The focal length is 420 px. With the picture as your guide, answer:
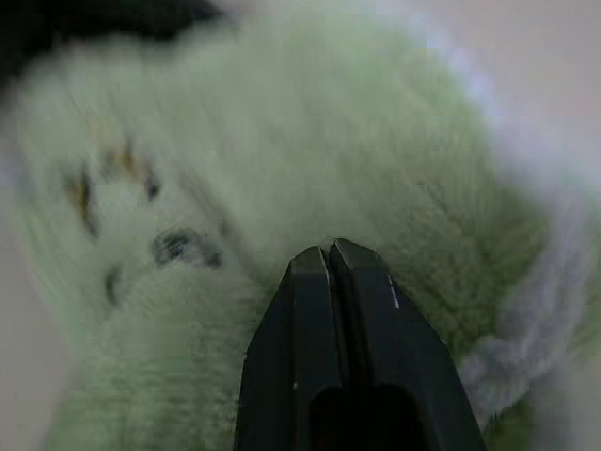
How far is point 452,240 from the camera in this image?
0.090 meters

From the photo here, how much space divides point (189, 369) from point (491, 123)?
88 mm

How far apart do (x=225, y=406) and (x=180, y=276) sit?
0.095 ft

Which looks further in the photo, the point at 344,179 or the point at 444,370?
the point at 344,179

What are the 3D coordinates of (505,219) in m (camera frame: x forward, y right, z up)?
(0.087, 0.042, 0.001)

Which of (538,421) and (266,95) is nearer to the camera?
(538,421)

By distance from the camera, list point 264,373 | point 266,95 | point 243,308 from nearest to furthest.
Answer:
point 264,373
point 243,308
point 266,95

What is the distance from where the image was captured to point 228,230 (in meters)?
0.097

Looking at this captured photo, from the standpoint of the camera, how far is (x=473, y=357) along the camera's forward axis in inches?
2.91

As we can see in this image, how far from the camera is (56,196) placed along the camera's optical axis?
101 millimetres

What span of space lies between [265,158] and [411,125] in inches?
1.48

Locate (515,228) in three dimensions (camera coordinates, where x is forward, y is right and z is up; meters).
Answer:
(0.085, 0.043, -0.001)

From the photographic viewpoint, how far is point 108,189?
0.333ft

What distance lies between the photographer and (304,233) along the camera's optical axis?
9.8 cm

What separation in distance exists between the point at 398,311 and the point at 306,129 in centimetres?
6.0

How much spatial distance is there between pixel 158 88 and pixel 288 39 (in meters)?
0.040

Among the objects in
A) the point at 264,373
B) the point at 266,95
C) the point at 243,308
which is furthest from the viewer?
the point at 266,95

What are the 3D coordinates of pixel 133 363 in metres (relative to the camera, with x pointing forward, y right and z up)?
(0.075, -0.030, -0.025)

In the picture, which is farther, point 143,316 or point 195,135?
point 195,135

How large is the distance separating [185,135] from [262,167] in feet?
0.077

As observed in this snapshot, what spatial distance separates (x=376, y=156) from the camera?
0.104m

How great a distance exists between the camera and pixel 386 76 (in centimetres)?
11.4

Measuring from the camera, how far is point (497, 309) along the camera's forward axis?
7.7cm
